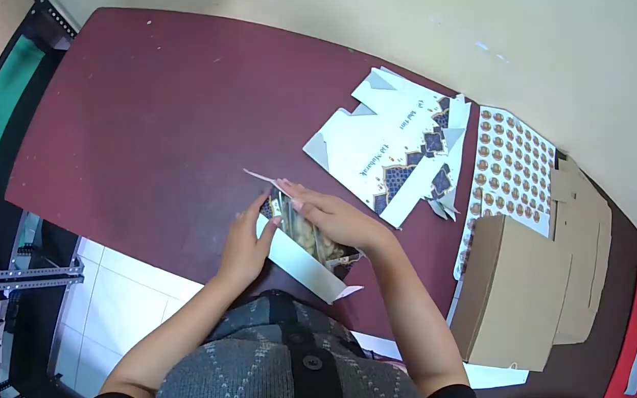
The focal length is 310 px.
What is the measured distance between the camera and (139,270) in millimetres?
1236

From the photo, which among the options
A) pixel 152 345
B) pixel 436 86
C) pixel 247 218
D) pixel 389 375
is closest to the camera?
pixel 389 375

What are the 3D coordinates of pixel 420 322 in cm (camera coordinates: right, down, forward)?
(13.5, 15.4, 36.6)

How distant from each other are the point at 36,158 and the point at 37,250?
0.88 metres

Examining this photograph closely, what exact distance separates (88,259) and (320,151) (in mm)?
1325

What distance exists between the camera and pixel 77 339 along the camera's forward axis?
3.683 ft

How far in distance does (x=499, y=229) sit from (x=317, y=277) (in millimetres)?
388

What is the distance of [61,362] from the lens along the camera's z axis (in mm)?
1111

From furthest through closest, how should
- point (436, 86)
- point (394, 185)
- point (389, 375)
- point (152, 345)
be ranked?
point (436, 86), point (394, 185), point (152, 345), point (389, 375)

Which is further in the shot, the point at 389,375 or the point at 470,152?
the point at 470,152

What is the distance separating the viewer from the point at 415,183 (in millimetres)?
686

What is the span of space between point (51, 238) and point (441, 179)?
1.59 metres

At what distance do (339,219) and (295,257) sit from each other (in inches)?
4.17

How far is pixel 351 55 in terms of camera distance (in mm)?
737

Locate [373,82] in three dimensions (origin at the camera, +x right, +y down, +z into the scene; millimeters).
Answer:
(141, -283, 721)

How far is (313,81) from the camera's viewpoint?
711mm

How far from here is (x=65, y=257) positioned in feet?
3.48

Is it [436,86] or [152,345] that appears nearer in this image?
[152,345]

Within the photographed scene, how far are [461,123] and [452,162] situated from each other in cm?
11.7

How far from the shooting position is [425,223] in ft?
2.20

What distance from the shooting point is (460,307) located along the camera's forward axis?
0.60 m

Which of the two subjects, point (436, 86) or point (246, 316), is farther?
point (436, 86)

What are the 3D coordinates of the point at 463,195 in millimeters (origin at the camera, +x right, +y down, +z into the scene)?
(354, -12, 707)
